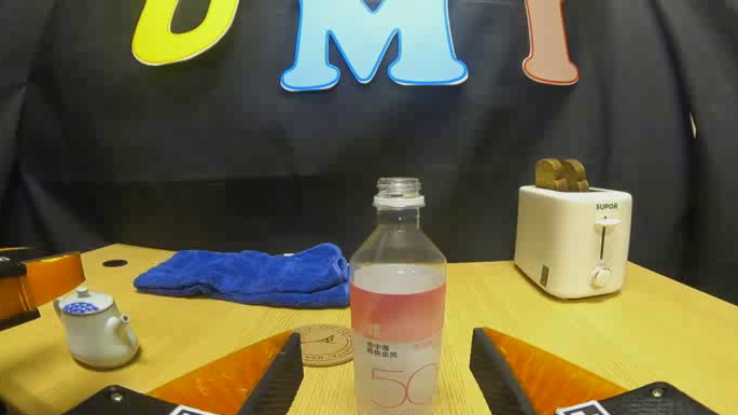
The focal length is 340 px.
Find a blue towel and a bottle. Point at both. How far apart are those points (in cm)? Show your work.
Blue towel: at (253, 276), depth: about 45.0 cm
Bottle: at (397, 276), depth: about 16.6 cm
Difference in the image plane: about 20.8 cm
Depth difference = 45.0 - 16.6 = 28.4 cm
Straight-line distance = sqrt(difference in the image plane^2 + depth difference^2) = sqrt(20.8^2 + 28.4^2) = 35.2 cm
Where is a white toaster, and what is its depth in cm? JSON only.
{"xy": [574, 222], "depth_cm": 36.2}
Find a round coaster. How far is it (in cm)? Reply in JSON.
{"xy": [324, 339], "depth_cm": 31.9}
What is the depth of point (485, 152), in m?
0.59
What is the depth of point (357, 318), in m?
0.18
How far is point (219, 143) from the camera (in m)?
0.63
